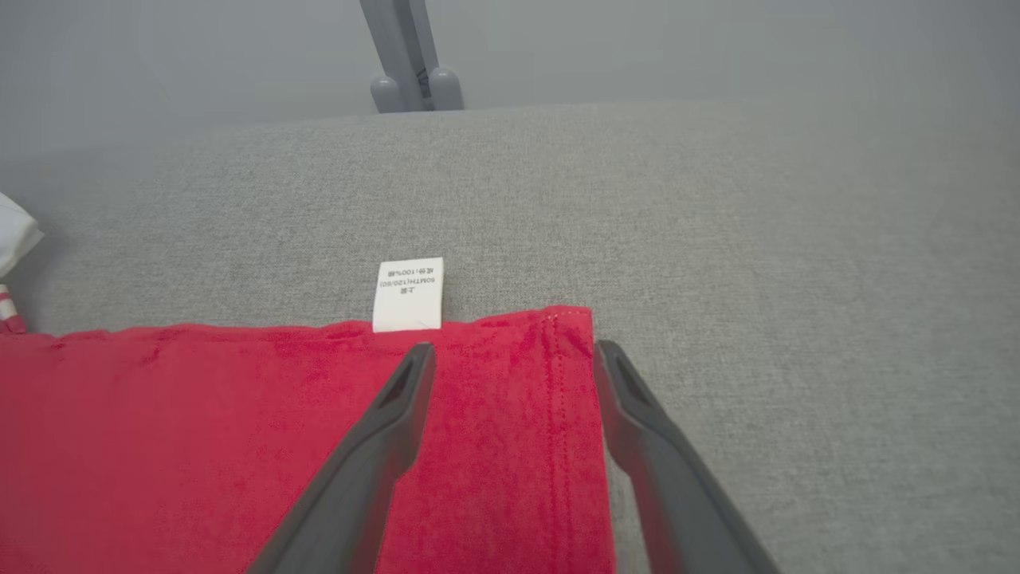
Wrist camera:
[INFO] the small white care label width estimate: 2.5 cm
[INFO] measured depth of the small white care label: 14.8 cm
